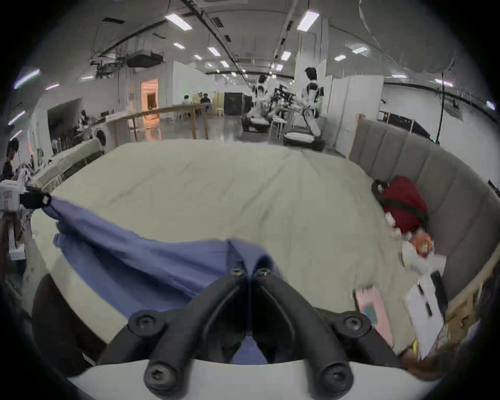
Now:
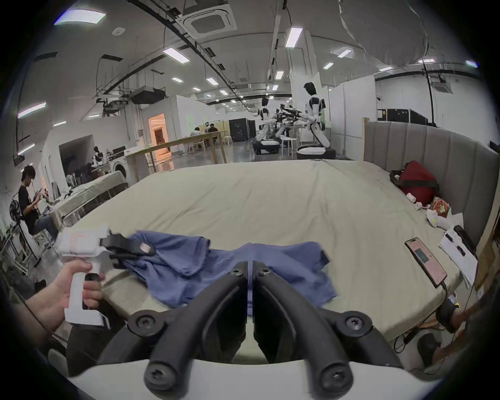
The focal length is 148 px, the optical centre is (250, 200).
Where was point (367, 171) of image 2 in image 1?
[347, 173]
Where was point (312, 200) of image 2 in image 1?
[255, 201]
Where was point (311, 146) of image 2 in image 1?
[299, 132]
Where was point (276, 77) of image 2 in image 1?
[283, 58]
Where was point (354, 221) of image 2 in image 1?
[294, 244]
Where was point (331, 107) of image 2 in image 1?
[332, 97]
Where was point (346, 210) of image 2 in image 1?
[292, 223]
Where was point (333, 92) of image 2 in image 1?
[336, 82]
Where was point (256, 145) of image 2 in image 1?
[245, 122]
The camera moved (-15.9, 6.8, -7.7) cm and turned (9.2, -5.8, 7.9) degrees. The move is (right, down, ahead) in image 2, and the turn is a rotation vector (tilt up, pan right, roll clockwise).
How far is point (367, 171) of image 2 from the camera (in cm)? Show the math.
In image 1: (347, 173)
Lens distortion: too large to triangulate
Depth ≈ 73.2 cm
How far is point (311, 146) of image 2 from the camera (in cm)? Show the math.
In image 1: (299, 132)
Lens distortion: too large to triangulate
Depth ≈ 246.6 cm
